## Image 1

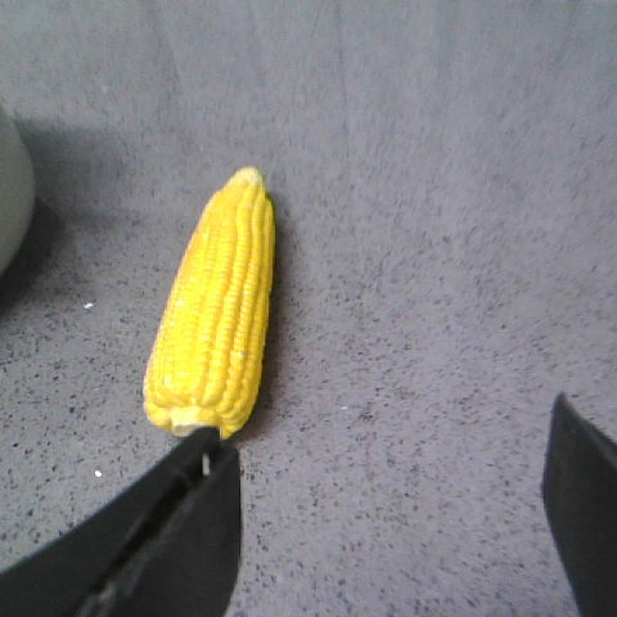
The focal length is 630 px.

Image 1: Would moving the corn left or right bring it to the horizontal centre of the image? Right.
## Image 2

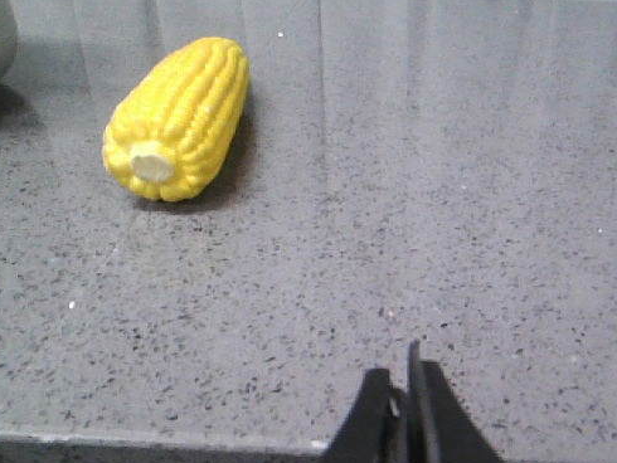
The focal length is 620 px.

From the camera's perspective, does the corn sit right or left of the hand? Left.
